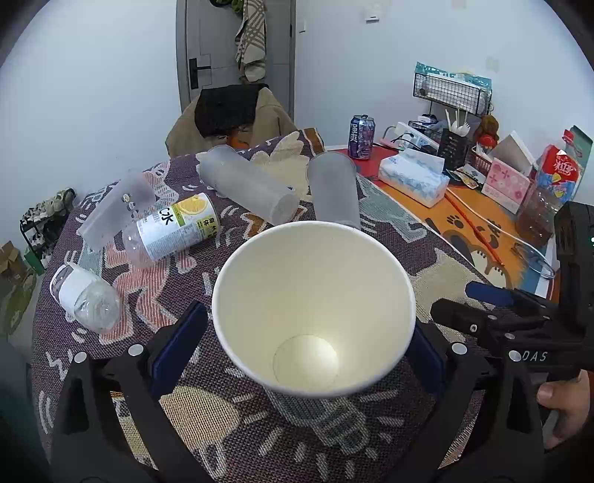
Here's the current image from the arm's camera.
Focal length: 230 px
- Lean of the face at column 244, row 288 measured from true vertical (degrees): 18
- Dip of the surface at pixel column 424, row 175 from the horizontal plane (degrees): 33
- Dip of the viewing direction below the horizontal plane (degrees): 43
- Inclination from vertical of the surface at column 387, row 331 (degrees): 14
